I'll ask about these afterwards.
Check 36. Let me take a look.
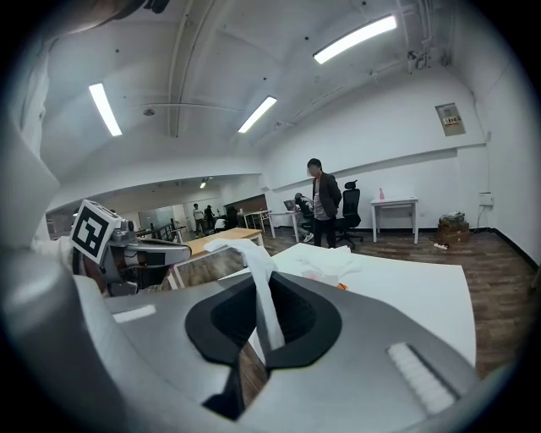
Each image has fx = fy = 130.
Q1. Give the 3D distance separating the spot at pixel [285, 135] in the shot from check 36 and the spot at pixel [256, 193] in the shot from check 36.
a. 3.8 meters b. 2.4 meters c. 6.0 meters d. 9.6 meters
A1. b

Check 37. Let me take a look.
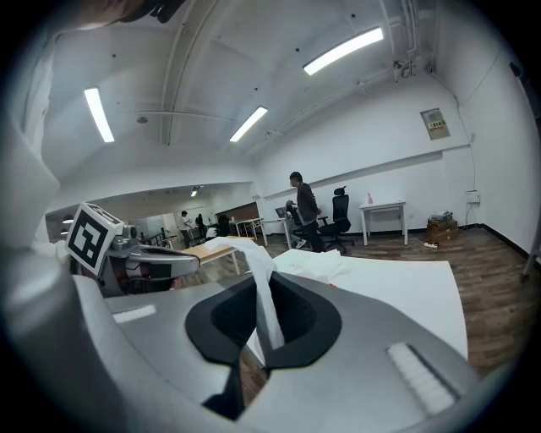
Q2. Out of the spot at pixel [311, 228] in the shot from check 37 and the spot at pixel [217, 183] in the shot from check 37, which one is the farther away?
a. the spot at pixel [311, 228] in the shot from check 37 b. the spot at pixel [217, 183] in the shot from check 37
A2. b

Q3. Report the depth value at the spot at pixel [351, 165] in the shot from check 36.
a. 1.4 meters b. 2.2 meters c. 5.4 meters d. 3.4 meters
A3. b

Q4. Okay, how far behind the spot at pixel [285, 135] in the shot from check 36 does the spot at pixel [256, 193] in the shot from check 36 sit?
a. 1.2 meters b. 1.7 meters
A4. b

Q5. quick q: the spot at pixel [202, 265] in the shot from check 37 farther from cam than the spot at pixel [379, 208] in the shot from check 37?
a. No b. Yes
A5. b

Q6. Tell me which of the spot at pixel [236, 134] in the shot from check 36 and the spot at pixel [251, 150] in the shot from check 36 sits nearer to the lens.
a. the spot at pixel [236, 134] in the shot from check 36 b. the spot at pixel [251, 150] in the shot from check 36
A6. a

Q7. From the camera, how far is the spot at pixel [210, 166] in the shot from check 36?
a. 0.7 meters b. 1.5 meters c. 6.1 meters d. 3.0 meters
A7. d

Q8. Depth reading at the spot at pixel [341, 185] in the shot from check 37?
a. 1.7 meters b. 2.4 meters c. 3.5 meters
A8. b

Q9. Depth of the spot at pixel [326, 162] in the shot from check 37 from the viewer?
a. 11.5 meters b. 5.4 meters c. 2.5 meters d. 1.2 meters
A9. c

